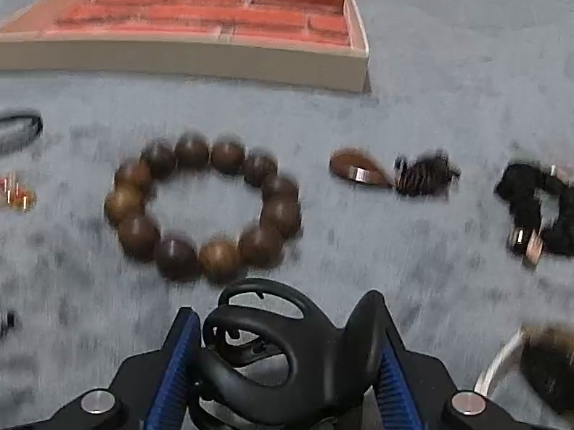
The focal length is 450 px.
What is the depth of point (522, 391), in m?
0.16
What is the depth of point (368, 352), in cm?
9.8
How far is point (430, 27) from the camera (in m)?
0.48
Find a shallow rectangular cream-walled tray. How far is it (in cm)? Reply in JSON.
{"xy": [276, 29], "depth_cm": 42.8}
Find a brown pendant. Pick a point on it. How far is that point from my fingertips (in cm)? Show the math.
Where the fingertips would meet: pixel (281, 331), depth ≈ 12.9 cm
Brown pendant: pixel (356, 167), depth ≈ 25.0 cm
Ahead = object depth - fingertip depth = 25.0 - 12.9 = 12.1 cm
Right of the fingertips ≈ 4.3 cm
Down from the fingertips ≈ -5.9 cm
Total distance = √(ahead² + right² + down²) = √(12.1² + 4.3² + (-5.9)²) = 14.1 cm
